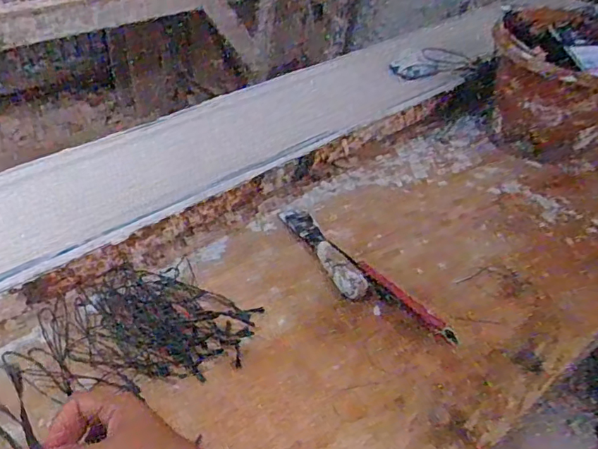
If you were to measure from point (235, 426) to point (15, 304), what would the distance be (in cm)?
26.8

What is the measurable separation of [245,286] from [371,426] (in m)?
0.209

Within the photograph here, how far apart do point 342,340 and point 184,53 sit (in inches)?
84.90

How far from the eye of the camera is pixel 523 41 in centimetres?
81.7

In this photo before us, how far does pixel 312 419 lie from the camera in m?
0.469

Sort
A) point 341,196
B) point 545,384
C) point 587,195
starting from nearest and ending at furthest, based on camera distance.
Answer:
point 545,384 → point 341,196 → point 587,195

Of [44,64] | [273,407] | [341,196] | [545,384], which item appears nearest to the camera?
[273,407]

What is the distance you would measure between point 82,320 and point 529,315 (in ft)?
1.614

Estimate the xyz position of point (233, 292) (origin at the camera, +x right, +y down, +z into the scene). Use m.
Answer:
(-0.077, 0.080, 0.574)

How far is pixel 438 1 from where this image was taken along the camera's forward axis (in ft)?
5.907

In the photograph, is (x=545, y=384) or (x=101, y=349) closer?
(x=101, y=349)

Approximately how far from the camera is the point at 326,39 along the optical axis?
2.388 metres

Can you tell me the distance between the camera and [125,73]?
2.492 m

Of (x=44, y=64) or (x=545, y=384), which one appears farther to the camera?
(x=44, y=64)

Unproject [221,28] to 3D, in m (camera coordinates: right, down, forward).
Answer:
(-0.305, -0.722, 1.959)

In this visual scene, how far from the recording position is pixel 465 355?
54.6cm

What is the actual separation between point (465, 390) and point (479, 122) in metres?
0.566

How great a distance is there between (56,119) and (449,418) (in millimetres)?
2465

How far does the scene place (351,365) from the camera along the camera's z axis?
1.725 feet

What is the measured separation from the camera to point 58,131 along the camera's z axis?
8.013 feet

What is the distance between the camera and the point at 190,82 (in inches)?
98.09

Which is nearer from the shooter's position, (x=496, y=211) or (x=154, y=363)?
(x=154, y=363)

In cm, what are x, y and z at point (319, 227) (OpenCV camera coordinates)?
(2.4, 0.8, 69.8)
